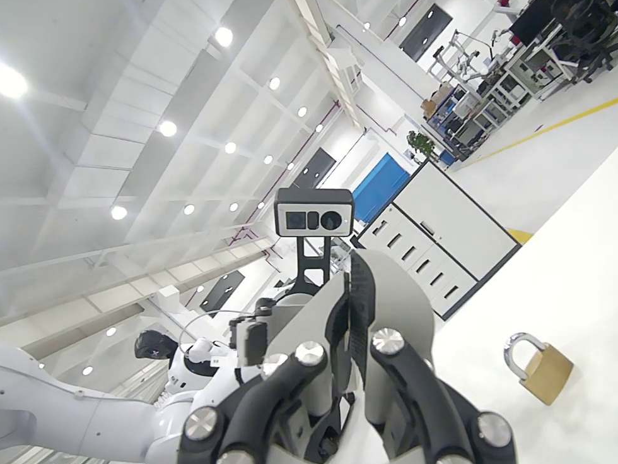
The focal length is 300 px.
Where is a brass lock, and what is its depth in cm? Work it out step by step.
Location: (542, 370)
Endpoints: (520, 384), (550, 344)
Size in pixels = sqrt((550 - 520)^2 + (384 - 344)^2) = 50 px
Real size ≈ 4.4 cm
Depth = focal length * real size / size in pixels = 300 * 4.4 / 50 = 26.4 cm
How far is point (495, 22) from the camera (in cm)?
533.0
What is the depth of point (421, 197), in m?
1.931
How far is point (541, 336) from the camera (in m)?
0.321
